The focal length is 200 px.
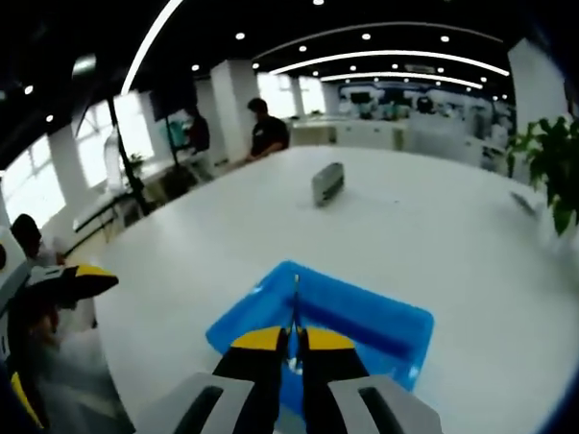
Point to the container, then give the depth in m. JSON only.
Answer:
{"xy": [365, 318], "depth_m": 0.174}

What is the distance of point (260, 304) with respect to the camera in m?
0.197

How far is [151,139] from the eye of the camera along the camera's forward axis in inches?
119.60

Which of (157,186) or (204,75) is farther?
(204,75)

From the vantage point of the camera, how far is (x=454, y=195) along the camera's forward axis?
1.345 ft

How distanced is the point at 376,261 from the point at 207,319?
24.6cm

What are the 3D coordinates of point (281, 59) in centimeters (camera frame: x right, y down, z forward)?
(-18.2, -367.2, 367.0)

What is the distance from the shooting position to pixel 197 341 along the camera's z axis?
0.191 m

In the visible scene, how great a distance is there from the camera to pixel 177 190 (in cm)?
216.7

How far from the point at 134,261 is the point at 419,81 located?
6137 millimetres

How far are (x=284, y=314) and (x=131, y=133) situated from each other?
4.151m

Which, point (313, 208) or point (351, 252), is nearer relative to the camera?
point (351, 252)

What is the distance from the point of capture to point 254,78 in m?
3.369

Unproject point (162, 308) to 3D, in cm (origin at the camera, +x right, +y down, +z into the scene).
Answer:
(-18.9, 13.3, 23.8)

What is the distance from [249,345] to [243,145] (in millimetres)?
3897

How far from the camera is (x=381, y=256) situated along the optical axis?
0.909ft

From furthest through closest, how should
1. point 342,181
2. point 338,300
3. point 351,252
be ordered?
point 342,181, point 351,252, point 338,300

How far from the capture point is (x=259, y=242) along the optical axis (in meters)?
0.358
